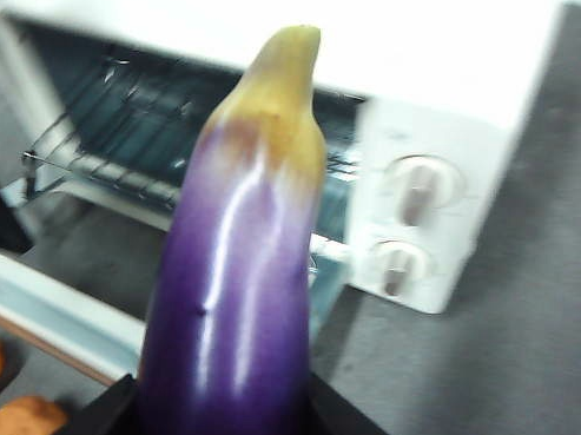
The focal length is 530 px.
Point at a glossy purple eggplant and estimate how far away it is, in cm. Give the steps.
Position in the image: (229, 301)
Edges: (157, 282), (306, 289)
Apparent size = sqrt((306 - 157)^2 + (289 - 282)^2) = 149 px
True size: about 2.8 cm
Distance = focal length * true size / apparent size = 530 * 2.8 / 149 = 10.0 cm
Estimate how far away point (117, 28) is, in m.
0.318
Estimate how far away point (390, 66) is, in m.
0.259
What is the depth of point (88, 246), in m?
0.487
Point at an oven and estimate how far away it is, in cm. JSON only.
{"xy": [441, 77], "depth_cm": 25.3}
